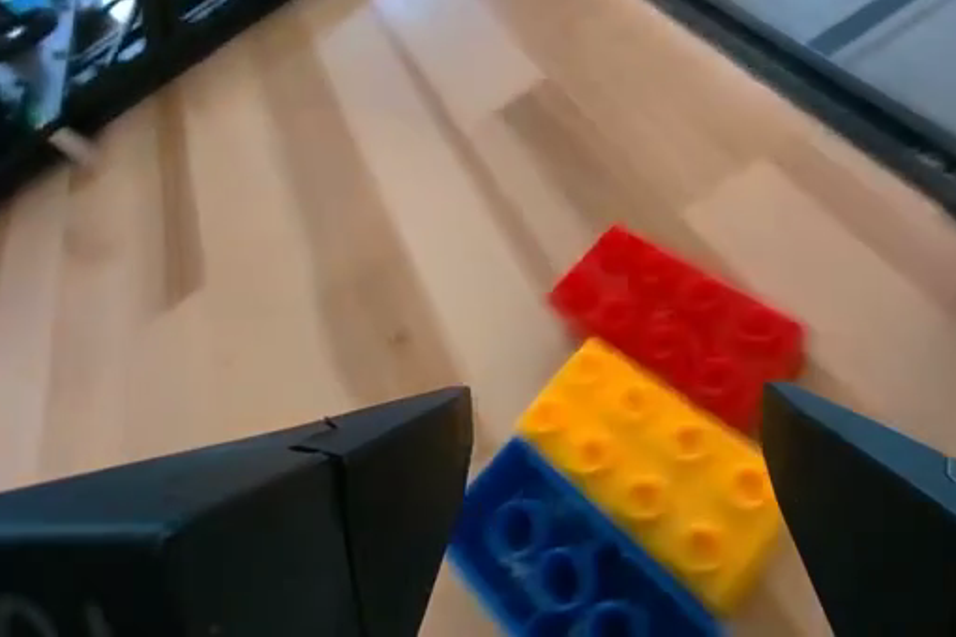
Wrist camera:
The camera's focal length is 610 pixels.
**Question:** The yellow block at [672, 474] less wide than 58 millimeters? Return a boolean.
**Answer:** True

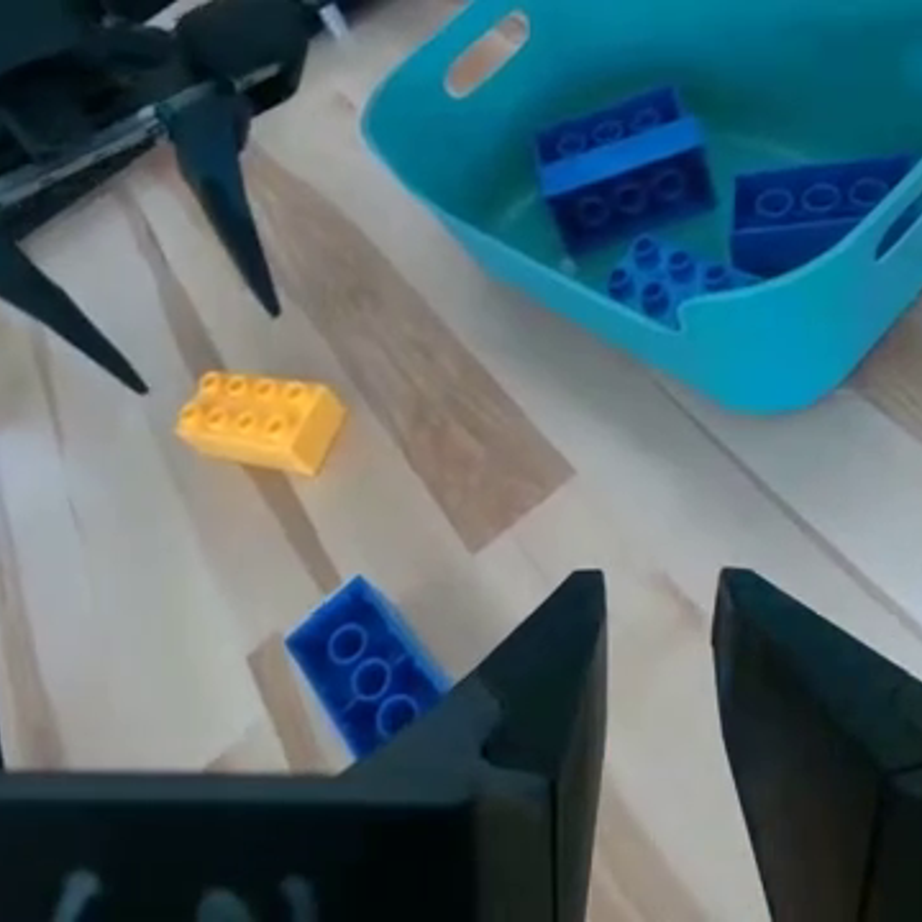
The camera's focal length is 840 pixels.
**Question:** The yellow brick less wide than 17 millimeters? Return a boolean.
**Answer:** False

